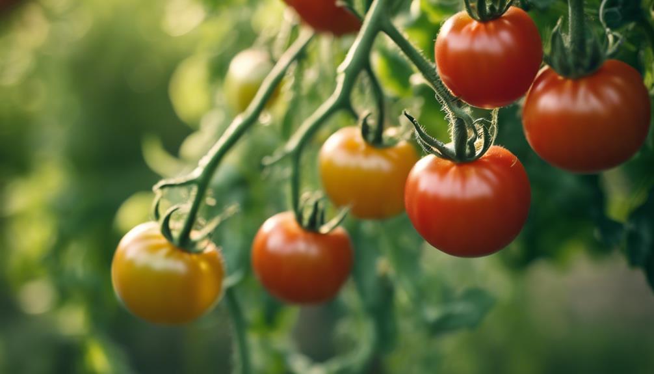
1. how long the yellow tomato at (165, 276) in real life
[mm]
Approx. 48mm.
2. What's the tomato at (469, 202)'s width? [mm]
Approx. 45mm.
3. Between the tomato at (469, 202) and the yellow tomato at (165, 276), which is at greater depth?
The yellow tomato.
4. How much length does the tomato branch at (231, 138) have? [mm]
Approx. 101mm.
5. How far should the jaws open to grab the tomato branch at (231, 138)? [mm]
Approx. 6mm.
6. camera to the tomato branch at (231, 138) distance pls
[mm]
Approx. 454mm.
